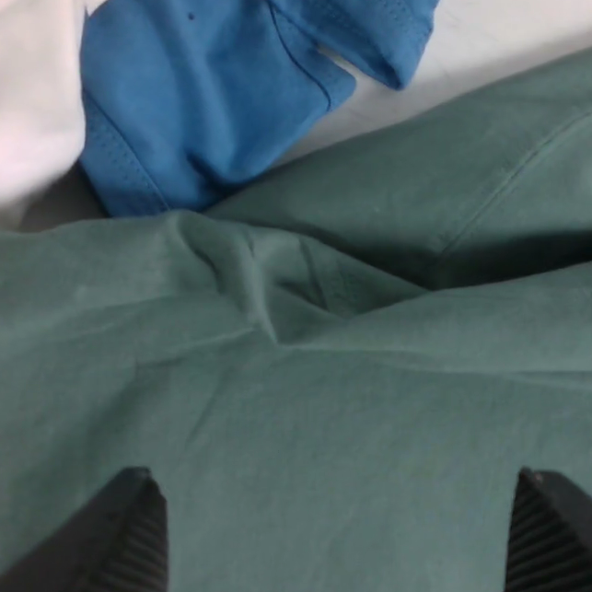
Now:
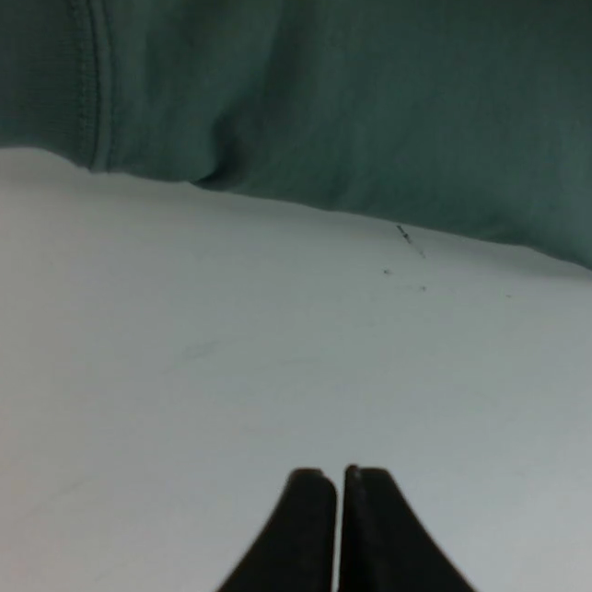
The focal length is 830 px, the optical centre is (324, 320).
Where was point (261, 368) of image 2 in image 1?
out of view
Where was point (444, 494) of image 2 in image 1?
out of view
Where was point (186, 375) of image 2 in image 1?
out of view
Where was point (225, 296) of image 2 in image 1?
out of view
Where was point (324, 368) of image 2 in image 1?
out of view
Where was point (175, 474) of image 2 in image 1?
out of view
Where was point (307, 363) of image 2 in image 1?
out of view
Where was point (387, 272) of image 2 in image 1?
out of view
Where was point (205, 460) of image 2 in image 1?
out of view
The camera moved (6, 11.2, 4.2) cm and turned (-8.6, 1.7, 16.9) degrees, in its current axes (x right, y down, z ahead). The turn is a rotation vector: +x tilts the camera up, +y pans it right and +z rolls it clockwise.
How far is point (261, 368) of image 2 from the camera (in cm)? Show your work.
Match in image 1: out of view, so can't triangulate
Depth by eye ≈ 25.7 cm
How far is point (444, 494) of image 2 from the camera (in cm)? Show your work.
Match in image 1: out of view, so can't triangulate
Depth by eye ≈ 28.9 cm
